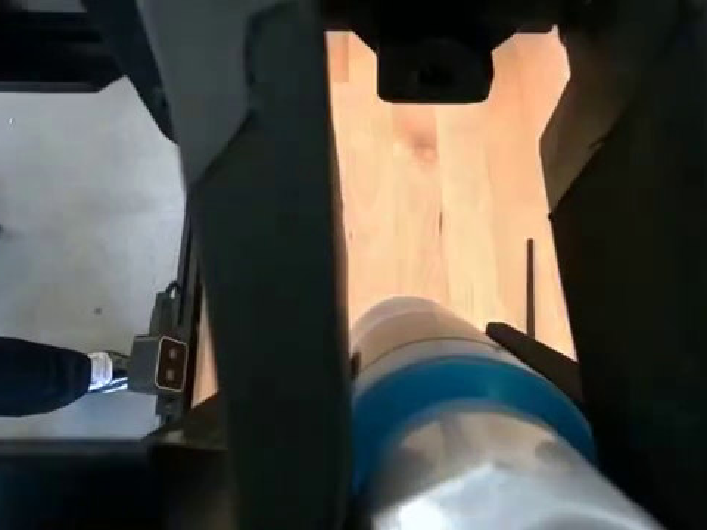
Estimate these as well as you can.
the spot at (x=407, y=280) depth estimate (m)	0.44
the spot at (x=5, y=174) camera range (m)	1.60
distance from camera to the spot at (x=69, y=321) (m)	1.39
